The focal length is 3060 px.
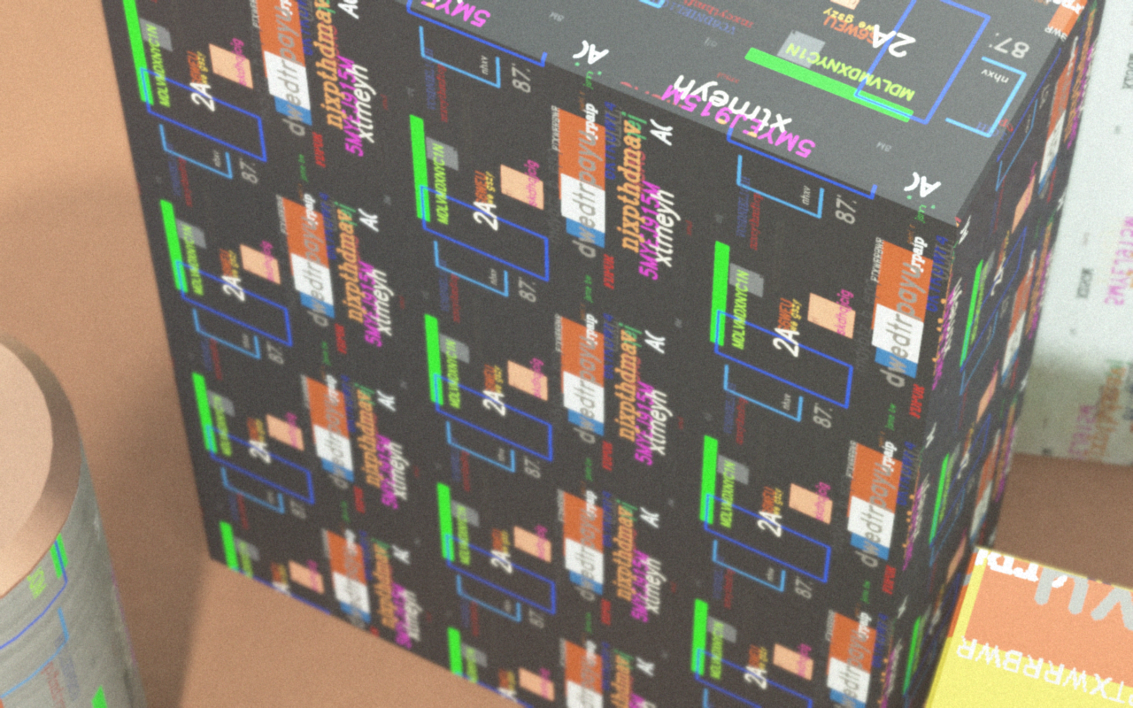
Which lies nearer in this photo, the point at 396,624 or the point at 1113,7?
the point at 1113,7

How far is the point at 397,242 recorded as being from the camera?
498 millimetres

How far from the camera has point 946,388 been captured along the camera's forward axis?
18.45 inches

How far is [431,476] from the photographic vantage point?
554 millimetres

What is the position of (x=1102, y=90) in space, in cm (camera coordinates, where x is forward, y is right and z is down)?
(54.5, 9.5, -4.7)

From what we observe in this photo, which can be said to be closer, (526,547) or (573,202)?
(573,202)

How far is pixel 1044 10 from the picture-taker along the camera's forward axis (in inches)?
17.53

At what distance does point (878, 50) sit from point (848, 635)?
0.124m

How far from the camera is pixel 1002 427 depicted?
1.768 feet

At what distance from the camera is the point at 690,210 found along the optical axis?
452mm

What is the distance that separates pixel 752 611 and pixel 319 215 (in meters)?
0.104

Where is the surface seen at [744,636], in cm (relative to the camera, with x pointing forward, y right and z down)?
(54.2, 3.2, 5.0)

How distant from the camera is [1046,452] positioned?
2.098 ft

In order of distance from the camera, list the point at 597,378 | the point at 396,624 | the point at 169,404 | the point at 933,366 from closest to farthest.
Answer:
the point at 933,366 → the point at 597,378 → the point at 396,624 → the point at 169,404

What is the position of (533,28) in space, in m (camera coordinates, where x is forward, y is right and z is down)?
(0.444, -0.005, -0.047)

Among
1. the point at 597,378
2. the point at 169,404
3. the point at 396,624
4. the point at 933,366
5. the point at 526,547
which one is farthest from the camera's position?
the point at 169,404

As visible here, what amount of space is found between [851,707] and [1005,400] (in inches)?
2.42

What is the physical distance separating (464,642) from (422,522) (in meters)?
0.040

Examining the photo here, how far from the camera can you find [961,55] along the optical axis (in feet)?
1.445

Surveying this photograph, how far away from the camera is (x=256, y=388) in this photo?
561mm

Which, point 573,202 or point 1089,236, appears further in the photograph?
point 1089,236

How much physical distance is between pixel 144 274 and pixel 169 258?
0.132 meters

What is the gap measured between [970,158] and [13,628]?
6.93 inches
